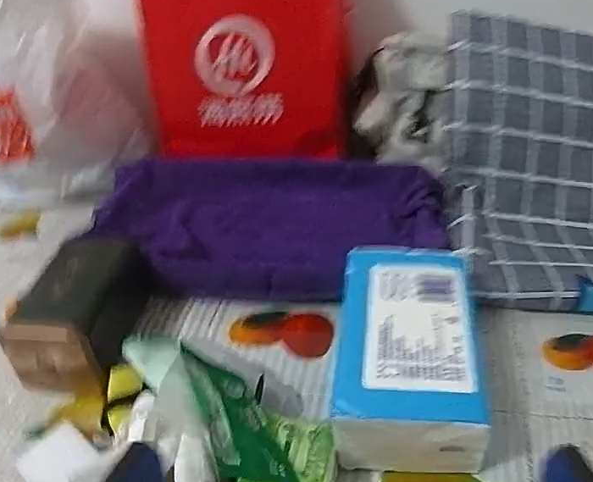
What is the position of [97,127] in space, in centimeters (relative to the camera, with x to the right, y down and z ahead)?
(-24.0, -14.1, 59.0)

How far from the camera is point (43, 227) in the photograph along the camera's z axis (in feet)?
1.938

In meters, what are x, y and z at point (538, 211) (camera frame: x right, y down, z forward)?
(0.244, -0.035, 0.490)

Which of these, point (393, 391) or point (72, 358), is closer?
point (393, 391)

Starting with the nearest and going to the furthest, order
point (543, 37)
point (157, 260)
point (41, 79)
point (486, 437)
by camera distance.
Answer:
point (486, 437), point (157, 260), point (543, 37), point (41, 79)

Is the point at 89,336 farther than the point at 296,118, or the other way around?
the point at 296,118

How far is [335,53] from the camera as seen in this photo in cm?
54.3

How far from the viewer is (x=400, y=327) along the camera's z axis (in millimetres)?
318

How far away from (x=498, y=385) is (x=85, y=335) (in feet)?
0.966

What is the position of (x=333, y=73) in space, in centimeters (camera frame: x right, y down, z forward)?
(3.7, -18.6, 55.5)

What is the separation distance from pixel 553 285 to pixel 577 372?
79mm

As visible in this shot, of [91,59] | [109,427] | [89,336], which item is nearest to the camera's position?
[109,427]

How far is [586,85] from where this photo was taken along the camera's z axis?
1.538ft

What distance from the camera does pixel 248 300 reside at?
0.437 meters

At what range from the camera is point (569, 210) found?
48.5 cm

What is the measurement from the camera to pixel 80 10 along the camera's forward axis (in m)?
0.539

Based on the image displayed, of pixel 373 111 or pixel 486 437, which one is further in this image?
pixel 373 111

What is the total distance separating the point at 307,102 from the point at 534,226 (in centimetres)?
28.1

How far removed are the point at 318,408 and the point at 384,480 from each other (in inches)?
2.89

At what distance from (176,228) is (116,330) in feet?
0.546

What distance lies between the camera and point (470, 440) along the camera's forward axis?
0.264 metres

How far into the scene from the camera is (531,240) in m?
0.463

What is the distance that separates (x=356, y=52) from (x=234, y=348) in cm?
43.6
